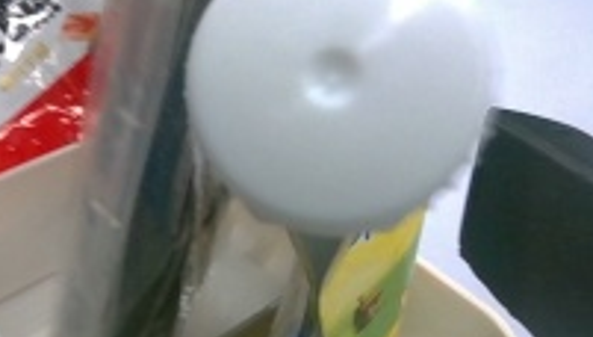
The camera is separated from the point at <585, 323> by 8.9 cm.
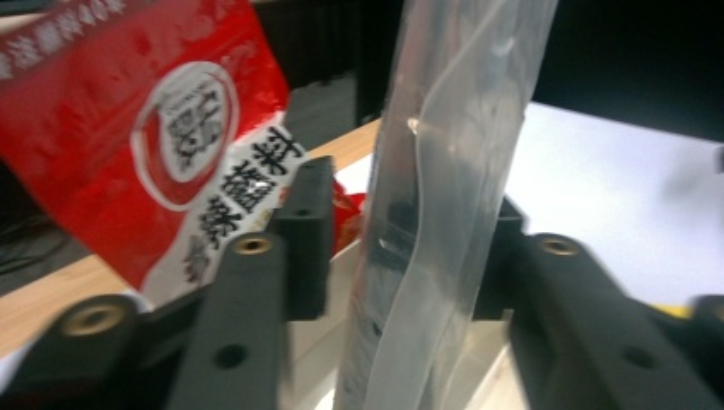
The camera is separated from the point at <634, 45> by 57.1 cm.
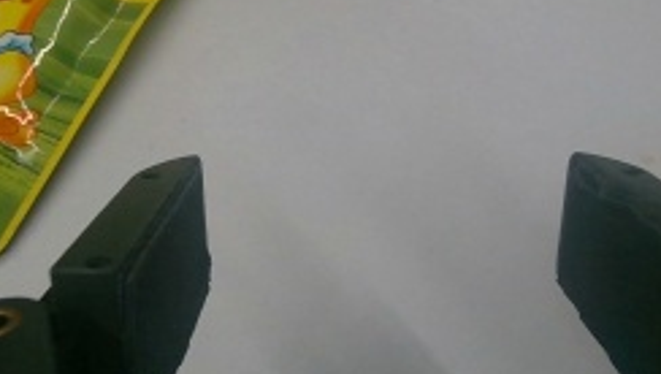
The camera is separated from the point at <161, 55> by 20.3 cm.
